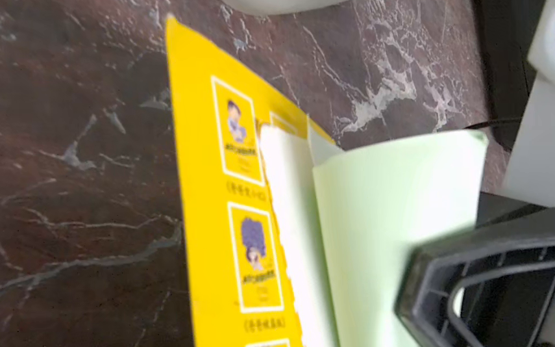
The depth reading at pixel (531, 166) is 17.3 centimetres.
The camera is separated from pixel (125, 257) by 15.0 centimetres.
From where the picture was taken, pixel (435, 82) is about 38.4 centimetres away.
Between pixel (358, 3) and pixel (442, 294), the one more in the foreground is pixel (442, 294).
